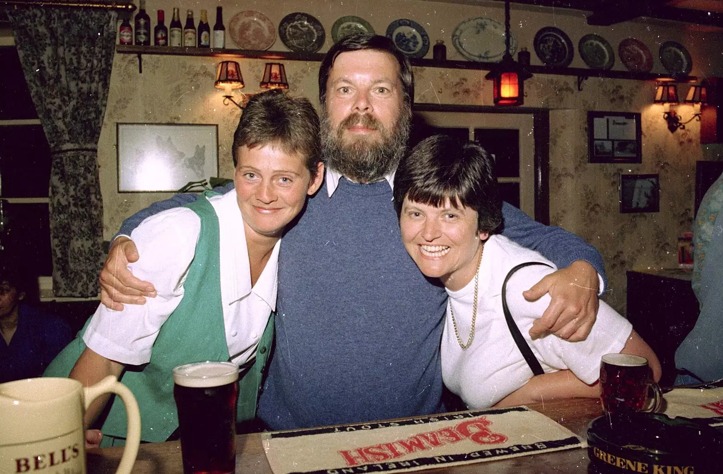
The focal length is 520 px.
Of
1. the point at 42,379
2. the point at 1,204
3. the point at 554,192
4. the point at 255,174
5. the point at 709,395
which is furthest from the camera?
the point at 554,192

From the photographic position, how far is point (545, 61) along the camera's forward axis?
490 cm

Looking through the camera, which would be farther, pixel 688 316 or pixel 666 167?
pixel 666 167

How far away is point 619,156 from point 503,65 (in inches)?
74.7

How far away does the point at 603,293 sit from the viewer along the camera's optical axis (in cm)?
138

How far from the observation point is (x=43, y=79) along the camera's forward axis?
4.00 meters

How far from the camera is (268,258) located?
153 centimetres

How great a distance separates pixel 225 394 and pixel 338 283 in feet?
2.39

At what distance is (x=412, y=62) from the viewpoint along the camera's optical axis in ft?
14.3

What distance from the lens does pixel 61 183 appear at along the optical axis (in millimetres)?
3959

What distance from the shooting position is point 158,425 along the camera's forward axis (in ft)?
4.24

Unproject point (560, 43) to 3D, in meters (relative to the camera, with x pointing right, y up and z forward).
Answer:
(1.90, 1.84, 4.94)

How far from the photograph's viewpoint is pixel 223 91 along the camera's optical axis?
418 cm

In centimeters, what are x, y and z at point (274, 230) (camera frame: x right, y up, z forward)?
(-23, 2, 140)

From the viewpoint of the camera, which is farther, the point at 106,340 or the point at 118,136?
the point at 118,136

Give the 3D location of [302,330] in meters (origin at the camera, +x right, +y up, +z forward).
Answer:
(-0.17, -0.27, 1.49)

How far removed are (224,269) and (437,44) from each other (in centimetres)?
376

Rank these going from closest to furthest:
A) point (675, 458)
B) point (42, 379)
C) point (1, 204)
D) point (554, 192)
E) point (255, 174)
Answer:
1. point (42, 379)
2. point (675, 458)
3. point (255, 174)
4. point (1, 204)
5. point (554, 192)

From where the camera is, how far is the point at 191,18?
13.1ft

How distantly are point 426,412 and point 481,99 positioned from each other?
3.82 meters

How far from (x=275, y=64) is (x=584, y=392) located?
3.47m

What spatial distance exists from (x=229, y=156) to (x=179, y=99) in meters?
0.58

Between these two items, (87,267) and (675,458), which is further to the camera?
(87,267)
